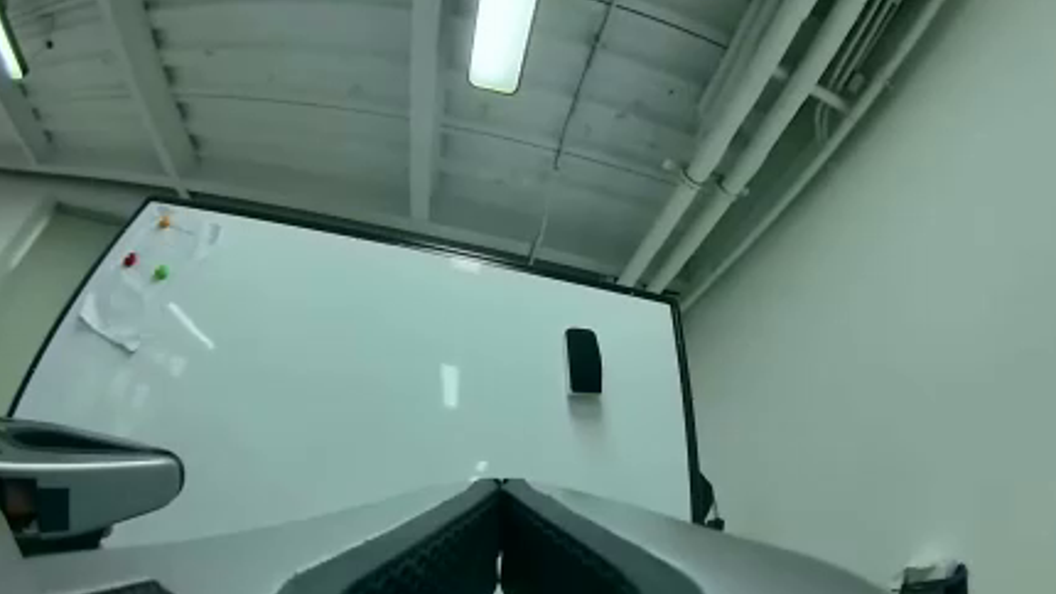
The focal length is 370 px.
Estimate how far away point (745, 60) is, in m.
1.08
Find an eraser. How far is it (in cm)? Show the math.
Location: (585, 359)
Endpoints: (584, 327), (584, 396)
Apparent span = 396 - 327 = 69 px
Real span: about 11.4 cm
Distance = focal length * real span / apparent span = 370 * 11.4 / 69 = 61.1 cm
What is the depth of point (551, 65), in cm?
146.1
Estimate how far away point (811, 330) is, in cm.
121.8
